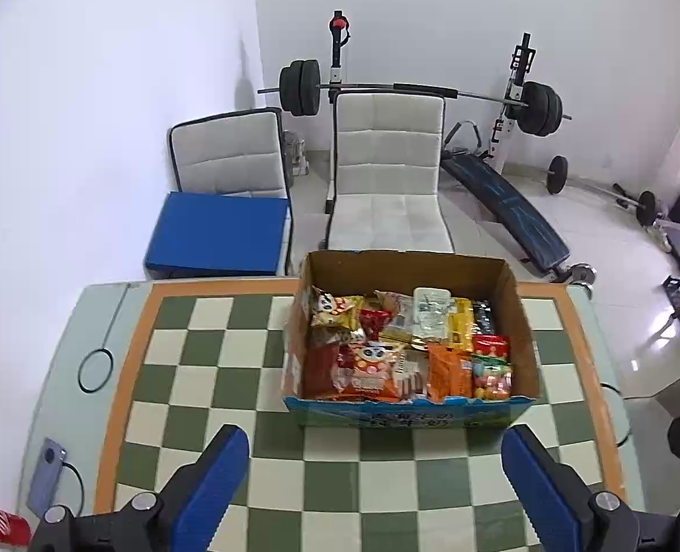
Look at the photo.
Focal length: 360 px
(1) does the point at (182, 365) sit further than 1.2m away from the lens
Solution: No
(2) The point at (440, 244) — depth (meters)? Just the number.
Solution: 1.110
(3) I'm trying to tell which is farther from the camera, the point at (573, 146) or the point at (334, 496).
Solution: point at (573, 146)
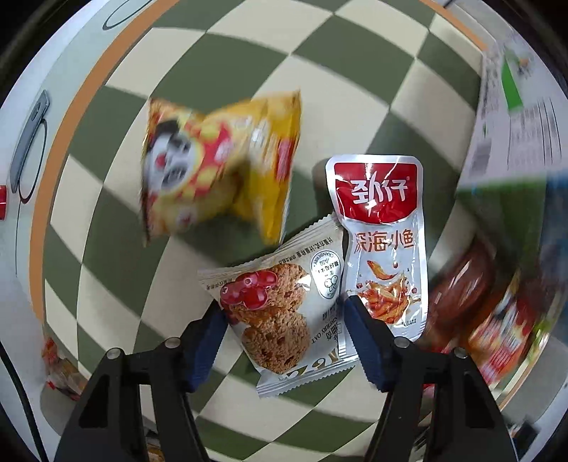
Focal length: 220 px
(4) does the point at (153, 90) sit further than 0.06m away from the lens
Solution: Yes
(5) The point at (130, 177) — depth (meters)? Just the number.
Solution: 0.126
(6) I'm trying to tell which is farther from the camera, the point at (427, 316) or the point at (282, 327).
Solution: point at (427, 316)
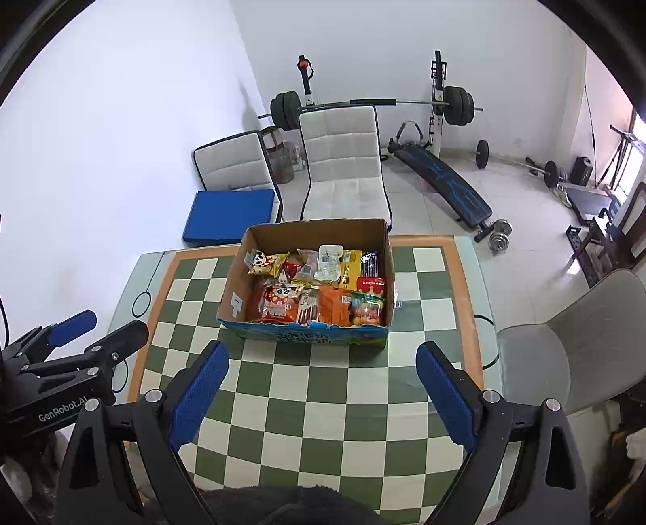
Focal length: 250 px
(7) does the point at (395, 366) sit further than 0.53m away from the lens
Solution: No
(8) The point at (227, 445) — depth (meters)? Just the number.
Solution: 0.372
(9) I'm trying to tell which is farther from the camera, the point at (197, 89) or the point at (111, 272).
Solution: point at (197, 89)
